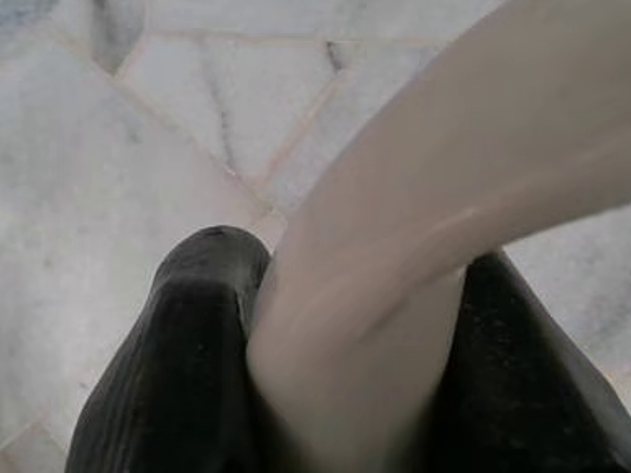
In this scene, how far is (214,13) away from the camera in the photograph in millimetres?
707

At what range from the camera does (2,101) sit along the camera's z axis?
0.690m

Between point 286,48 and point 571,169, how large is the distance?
662 millimetres

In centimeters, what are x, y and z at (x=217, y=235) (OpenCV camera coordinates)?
(-1.3, 0.0, 8.9)

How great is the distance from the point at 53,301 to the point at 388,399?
65.9 cm

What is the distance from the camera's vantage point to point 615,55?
7.3cm

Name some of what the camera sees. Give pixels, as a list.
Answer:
- curved white handle (526, 117)

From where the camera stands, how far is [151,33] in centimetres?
70.2

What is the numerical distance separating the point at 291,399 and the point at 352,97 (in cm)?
65.7

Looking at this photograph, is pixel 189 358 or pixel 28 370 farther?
pixel 28 370

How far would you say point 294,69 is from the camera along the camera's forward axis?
2.296 ft

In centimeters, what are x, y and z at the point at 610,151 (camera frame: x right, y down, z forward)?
(3.0, -0.9, 7.0)

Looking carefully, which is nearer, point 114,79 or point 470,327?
point 470,327

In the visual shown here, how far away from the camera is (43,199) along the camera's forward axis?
67.4 centimetres

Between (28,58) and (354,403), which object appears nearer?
(354,403)

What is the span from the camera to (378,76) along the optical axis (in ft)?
2.301

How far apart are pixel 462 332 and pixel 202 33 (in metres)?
0.689

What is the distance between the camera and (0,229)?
668mm
